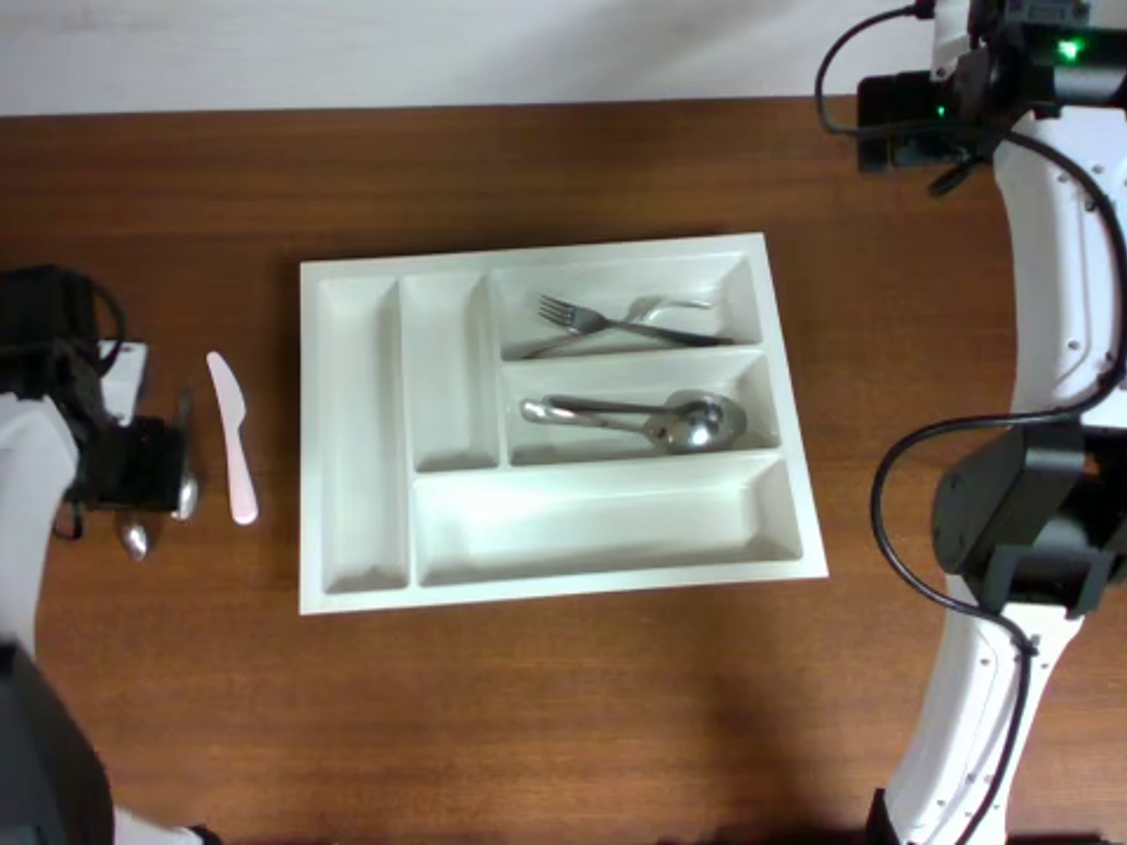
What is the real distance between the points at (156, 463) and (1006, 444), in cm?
55.3
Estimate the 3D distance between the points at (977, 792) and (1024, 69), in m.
0.42
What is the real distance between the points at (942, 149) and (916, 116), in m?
0.03
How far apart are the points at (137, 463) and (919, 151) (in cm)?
60.3
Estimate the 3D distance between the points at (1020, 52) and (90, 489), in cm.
63.6
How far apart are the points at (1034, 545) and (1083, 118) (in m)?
0.23
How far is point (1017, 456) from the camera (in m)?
0.53
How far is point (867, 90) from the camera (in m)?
0.79
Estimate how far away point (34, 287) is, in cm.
66.3
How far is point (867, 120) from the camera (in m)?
0.79
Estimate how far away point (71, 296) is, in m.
0.69
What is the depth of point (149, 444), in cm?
77.2
